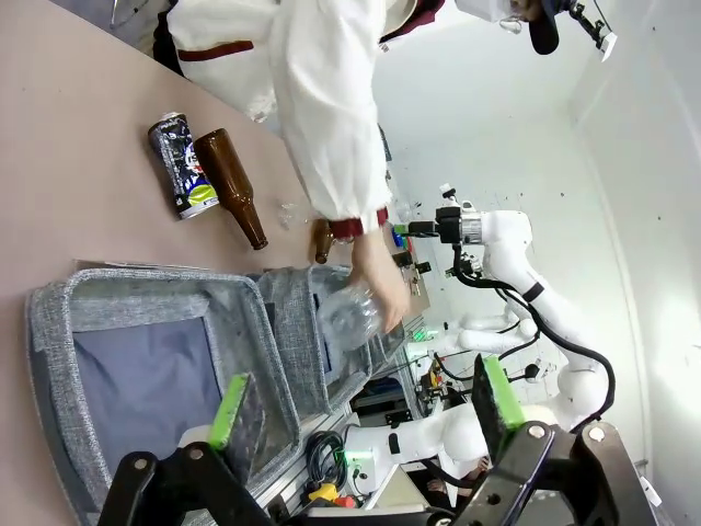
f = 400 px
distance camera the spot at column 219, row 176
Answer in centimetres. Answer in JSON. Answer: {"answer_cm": 55}
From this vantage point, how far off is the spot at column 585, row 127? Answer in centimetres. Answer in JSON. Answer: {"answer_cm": 285}
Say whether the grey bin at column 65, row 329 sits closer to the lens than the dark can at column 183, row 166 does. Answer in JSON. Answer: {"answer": true}
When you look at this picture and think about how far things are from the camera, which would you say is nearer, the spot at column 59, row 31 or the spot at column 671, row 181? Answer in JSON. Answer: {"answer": "spot at column 59, row 31"}
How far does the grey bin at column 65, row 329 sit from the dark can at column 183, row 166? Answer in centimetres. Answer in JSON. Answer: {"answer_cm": 29}
